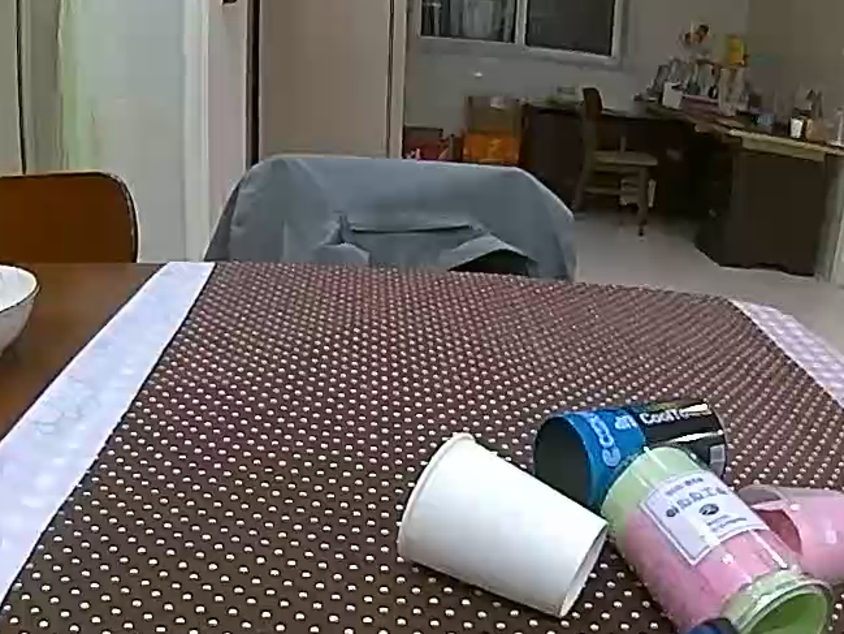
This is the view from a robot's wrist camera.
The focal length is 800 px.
Tell me how wide the white paper cup @ (490, 523) is. Use meters.
Answer:
approximately 0.059 metres
What's your best estimate of how long the white paper cup @ (490, 523) is, in meters?
Answer:
approximately 0.093 metres
What distance is there between the blue-black can @ (584, 447) and the white paper cup @ (490, 523), in meters?
Answer:
approximately 0.089 metres
